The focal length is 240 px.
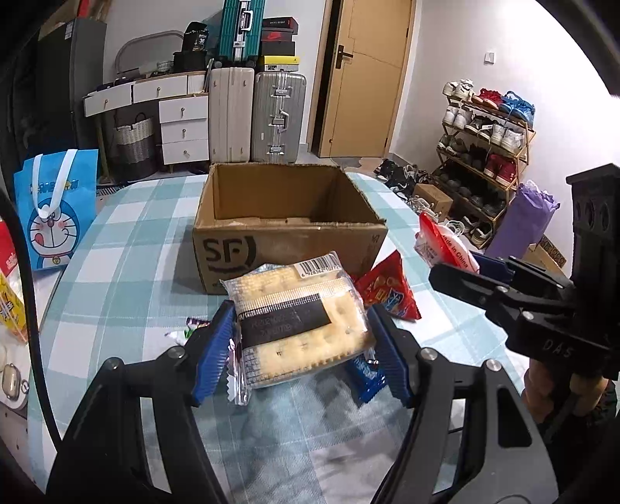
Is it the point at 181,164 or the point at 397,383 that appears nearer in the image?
the point at 397,383

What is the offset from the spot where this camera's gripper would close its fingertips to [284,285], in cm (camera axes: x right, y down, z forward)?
(-1.0, -1.3, 0.3)

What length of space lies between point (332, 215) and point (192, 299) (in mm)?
278

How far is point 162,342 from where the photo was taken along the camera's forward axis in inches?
9.22

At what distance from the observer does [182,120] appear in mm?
1405

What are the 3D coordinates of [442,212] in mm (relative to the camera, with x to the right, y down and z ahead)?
(1030, -259, 1532)

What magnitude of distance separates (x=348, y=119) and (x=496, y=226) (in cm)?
163.8

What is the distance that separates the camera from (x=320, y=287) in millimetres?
134

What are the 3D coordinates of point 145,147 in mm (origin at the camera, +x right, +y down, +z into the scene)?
(-1210, -771, 1440)

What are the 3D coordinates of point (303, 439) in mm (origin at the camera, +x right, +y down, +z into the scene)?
(2, 186, 178)

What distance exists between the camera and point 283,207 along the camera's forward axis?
1.427ft

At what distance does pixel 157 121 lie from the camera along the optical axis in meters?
1.430

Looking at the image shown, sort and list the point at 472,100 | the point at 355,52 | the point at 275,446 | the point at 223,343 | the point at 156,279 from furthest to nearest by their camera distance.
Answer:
the point at 355,52
the point at 472,100
the point at 156,279
the point at 275,446
the point at 223,343

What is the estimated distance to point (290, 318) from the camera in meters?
0.121

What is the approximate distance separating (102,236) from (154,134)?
1.623m

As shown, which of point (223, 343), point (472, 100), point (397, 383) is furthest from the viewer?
point (472, 100)

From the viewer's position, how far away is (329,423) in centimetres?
19.4

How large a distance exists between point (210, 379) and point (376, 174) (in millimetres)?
2191

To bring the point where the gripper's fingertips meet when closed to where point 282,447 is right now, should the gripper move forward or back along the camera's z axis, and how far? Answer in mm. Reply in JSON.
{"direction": "forward", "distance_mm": 39}

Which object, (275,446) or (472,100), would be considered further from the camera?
(472,100)

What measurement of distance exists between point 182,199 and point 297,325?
0.467 meters

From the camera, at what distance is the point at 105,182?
140.2cm

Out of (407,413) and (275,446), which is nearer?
(275,446)

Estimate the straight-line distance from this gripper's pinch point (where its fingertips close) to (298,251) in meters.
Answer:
0.154

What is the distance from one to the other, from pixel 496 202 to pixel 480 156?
38.6 cm

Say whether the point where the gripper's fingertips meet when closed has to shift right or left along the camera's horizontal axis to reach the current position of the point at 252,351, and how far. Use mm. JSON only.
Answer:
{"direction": "left", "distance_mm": 25}

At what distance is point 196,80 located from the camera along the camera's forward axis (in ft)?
4.158
